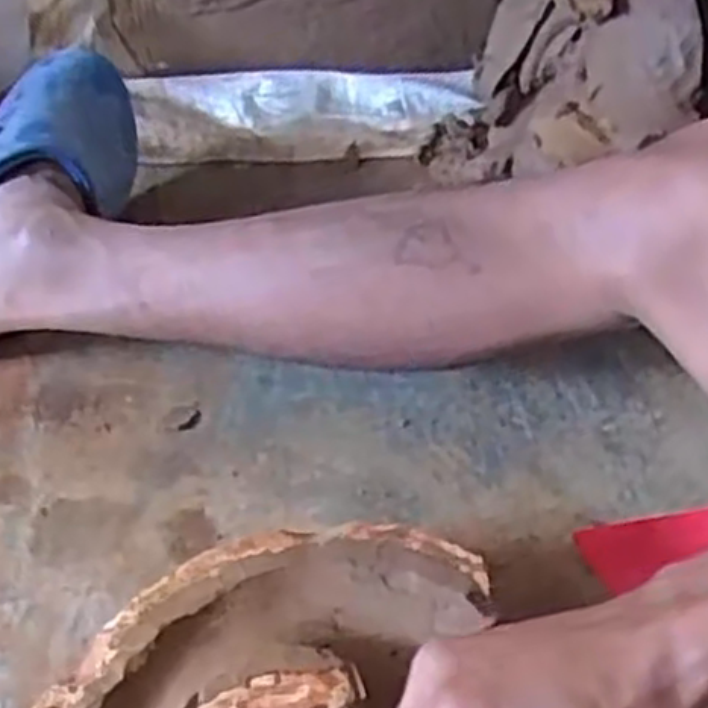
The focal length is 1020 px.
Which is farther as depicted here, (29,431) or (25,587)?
(29,431)

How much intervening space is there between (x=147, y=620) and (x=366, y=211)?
25.1 cm

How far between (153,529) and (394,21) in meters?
0.48

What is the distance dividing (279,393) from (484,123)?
11.78 inches

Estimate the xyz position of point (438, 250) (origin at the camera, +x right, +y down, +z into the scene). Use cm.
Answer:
(4.3, -5.2, 55.1)

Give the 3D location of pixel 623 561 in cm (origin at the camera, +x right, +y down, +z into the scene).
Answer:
(15.1, 11.8, 58.3)

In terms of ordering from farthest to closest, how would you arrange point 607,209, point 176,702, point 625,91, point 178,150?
point 178,150 → point 625,91 → point 607,209 → point 176,702

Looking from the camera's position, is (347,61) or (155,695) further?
(347,61)

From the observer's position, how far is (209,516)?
0.59 meters

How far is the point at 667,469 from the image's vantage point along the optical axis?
62.4 centimetres

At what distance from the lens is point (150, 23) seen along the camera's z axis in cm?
86.1

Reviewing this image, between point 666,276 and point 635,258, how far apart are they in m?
0.02

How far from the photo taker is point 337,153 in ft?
2.72

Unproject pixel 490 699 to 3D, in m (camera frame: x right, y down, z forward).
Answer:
(0.048, 0.122, 0.355)

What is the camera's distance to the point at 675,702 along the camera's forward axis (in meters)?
0.36

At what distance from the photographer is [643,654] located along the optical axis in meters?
0.37

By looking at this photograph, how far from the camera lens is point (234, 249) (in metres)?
0.59

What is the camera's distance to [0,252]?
615mm

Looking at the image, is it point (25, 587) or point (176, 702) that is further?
point (25, 587)

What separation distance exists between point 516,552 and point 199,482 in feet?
0.63

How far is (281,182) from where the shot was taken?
2.664ft

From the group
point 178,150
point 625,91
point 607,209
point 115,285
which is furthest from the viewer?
point 178,150

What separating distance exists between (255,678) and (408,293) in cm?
21.8
